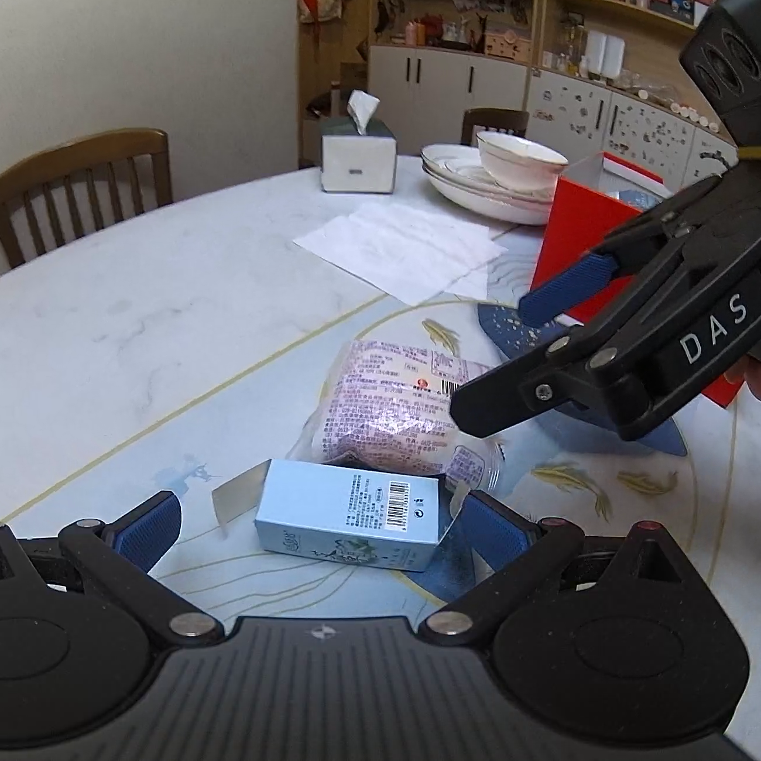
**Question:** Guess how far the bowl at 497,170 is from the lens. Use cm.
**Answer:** 42.1 cm

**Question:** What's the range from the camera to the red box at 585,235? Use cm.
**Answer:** 27.0 cm

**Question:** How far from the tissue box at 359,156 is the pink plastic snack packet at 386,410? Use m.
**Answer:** 0.389 m

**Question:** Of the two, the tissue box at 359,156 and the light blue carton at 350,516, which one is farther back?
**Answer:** the tissue box

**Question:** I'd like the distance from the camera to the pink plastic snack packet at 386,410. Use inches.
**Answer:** 7.3 in

